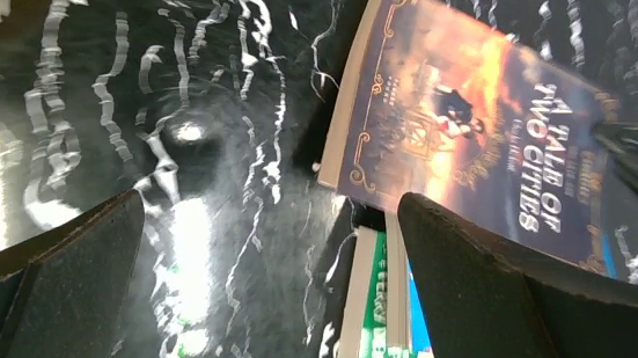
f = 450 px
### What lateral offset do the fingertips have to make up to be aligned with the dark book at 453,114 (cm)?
Right 11.1 centimeters

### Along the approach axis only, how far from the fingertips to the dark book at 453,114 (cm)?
Approx. 12.2 centimeters

